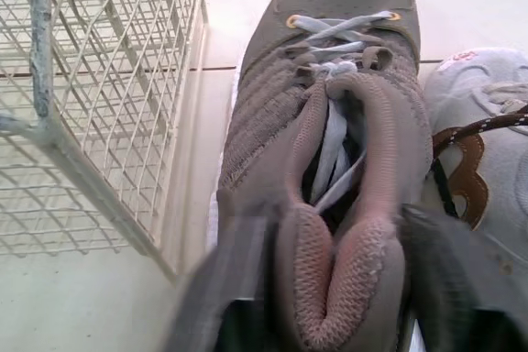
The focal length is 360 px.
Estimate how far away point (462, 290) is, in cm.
6.1
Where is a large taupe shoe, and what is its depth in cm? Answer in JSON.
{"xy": [328, 147], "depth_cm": 9.7}
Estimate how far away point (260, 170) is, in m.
0.100
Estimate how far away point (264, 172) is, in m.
0.097
